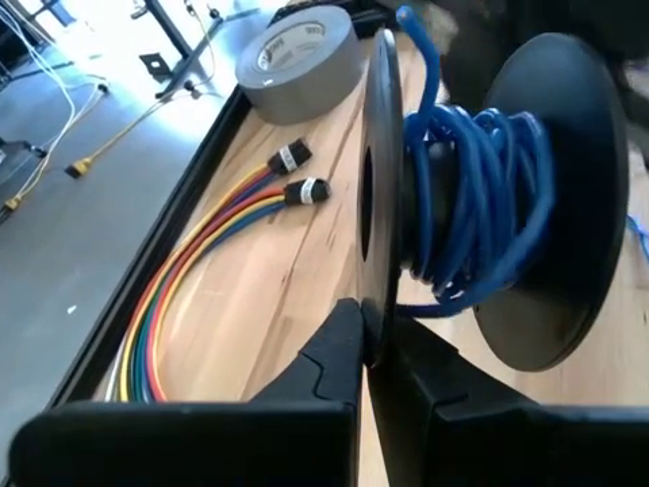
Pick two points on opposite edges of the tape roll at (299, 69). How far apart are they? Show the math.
True size ≈ 12.5 cm
Edge pixels: (246, 94), (356, 39)
Apparent size = sqrt((356 - 246)^2 + (94 - 39)^2) = 123 px
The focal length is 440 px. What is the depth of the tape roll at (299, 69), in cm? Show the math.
Depth = focal length * true size / apparent size = 440 * 12.5 / 123 = 44.7 cm
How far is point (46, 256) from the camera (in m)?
2.108
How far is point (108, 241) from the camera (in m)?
1.961
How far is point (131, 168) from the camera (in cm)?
227.9
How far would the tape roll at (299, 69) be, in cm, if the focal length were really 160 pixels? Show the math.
Depth = focal length * true size / apparent size = 160 * 12.5 / 123 = 16.3 cm
